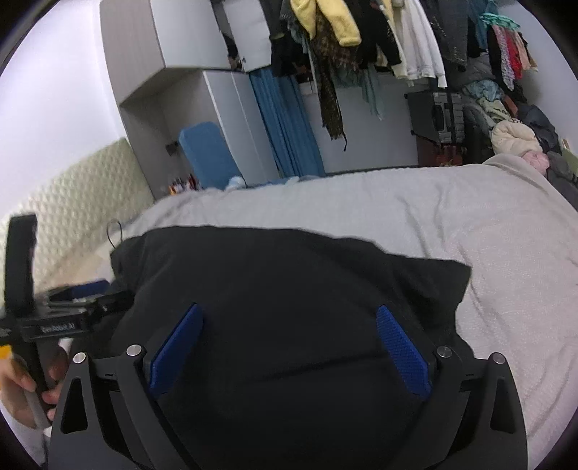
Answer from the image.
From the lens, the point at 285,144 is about 1.912 metres away.
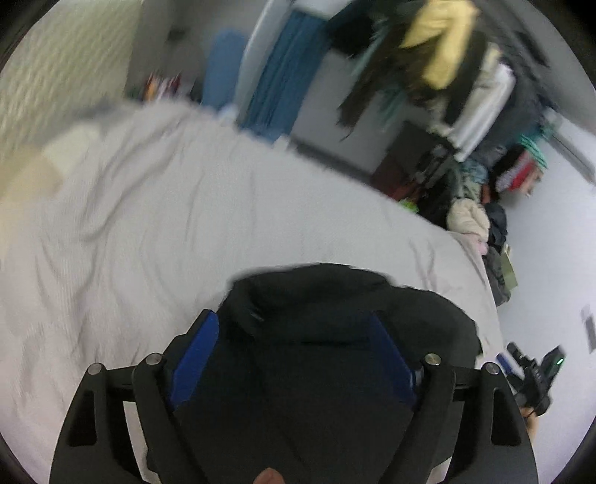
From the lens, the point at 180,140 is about 0.536 metres away.
